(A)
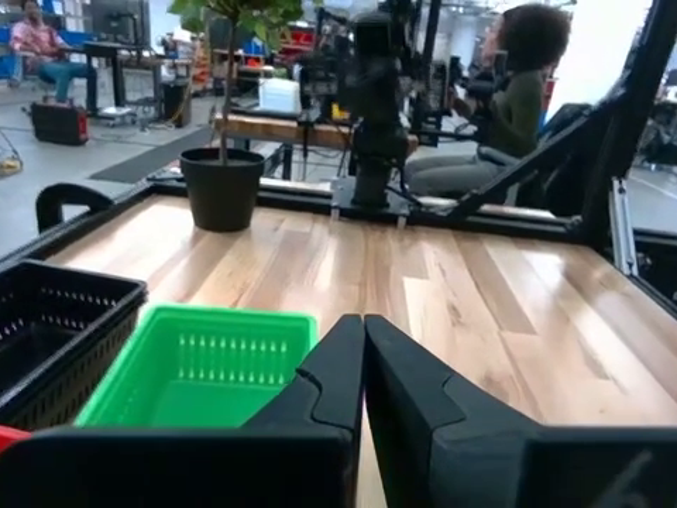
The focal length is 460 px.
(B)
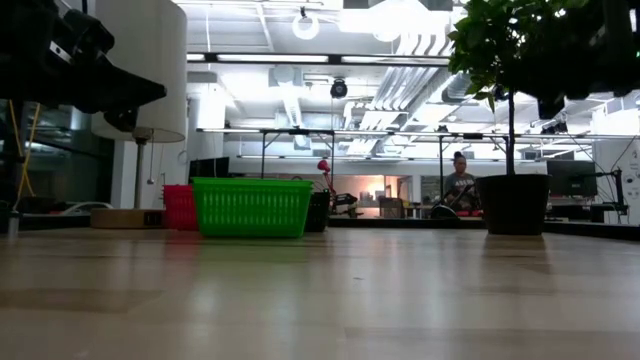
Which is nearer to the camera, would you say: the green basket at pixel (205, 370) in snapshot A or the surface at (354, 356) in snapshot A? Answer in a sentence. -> The surface at (354, 356) in snapshot A is the nearer one.
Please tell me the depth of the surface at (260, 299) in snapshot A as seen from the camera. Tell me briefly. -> 496 mm from the camera.
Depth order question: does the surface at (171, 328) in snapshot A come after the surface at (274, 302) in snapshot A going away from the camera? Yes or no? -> no
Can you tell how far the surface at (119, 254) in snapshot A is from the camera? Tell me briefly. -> 558 mm, roughly.
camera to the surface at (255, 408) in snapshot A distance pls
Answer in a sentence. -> The depth is 335 mm.
